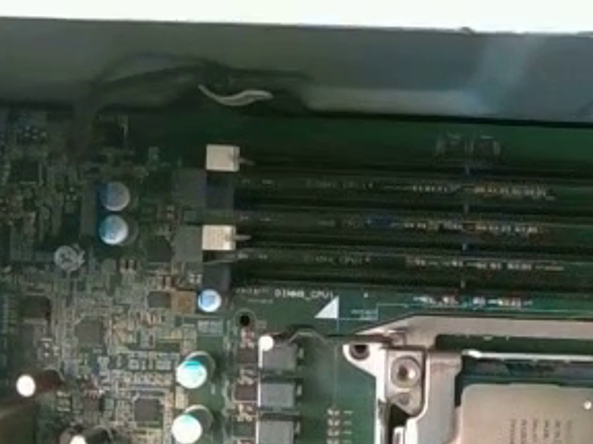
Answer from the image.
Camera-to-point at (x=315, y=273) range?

22.6 centimeters

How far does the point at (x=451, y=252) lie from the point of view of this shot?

21.9 centimeters

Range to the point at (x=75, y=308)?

23.8 centimeters

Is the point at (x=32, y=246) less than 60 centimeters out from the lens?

yes

